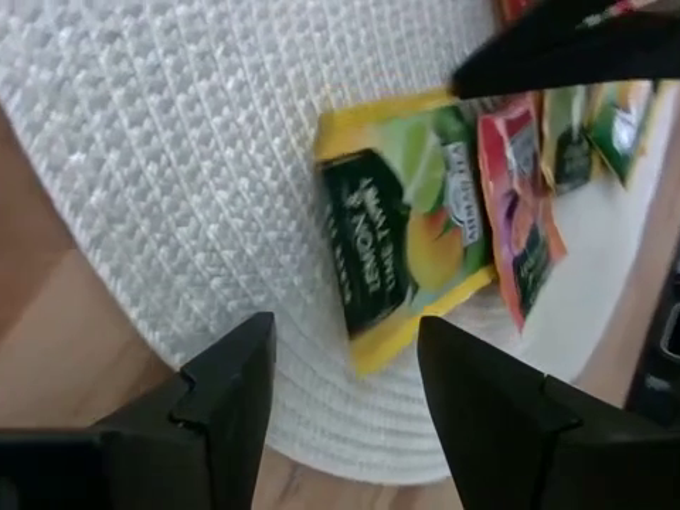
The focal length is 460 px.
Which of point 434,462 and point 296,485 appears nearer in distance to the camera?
point 296,485

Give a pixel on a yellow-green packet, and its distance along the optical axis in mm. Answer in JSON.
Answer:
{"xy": [403, 225], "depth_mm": 123}

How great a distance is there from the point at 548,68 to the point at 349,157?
0.061m

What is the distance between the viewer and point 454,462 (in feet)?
0.289

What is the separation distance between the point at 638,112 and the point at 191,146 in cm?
23.8

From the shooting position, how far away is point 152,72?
8.0cm

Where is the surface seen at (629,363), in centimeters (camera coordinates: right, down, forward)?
(20.3, 7.6, 33.2)

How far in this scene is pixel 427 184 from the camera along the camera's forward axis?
0.128 meters

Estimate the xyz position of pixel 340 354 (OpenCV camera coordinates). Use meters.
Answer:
(0.000, 0.027, 0.124)

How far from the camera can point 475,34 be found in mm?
145

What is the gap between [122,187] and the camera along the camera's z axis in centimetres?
7.9

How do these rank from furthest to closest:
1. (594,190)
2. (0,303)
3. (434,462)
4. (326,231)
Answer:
(594,190) > (434,462) > (326,231) > (0,303)

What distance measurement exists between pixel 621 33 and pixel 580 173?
0.102 metres

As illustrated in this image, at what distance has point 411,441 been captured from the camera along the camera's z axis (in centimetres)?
15.3

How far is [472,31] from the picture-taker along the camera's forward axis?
0.144 metres

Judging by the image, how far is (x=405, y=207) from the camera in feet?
0.403

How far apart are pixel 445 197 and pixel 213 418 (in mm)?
97
